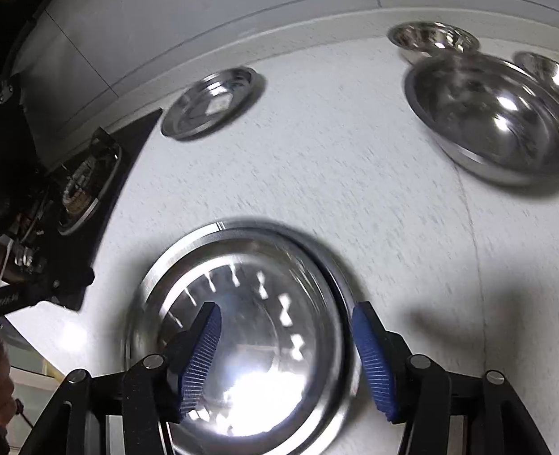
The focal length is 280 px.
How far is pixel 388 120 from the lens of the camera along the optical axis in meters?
0.239

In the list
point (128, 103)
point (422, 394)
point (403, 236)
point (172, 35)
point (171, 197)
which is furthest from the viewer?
point (128, 103)

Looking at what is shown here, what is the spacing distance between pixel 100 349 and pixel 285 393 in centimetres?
21.4

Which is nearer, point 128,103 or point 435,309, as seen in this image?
point 435,309

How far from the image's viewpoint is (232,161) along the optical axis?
0.290m

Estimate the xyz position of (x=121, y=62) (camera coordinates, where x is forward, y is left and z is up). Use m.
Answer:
(0.435, 0.332, 0.351)

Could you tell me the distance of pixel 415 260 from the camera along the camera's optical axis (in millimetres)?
166

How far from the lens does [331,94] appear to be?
0.291 m

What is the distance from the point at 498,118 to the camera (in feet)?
0.618

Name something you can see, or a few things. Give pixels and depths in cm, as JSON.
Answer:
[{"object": "big bowl", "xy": [496, 114], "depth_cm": 18.9}, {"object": "counter", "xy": [348, 186], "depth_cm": 21.7}, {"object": "stove", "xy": [89, 186], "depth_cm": 39.3}]

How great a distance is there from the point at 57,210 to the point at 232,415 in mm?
576

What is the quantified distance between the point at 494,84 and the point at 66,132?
3.197ft

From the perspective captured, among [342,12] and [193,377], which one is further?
[342,12]

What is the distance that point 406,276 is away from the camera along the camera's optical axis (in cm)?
16.3

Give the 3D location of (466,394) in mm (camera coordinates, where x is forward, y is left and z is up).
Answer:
(58, -57, -50)

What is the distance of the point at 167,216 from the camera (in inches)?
11.30

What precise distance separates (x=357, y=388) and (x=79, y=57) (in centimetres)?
73.6

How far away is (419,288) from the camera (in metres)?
0.156
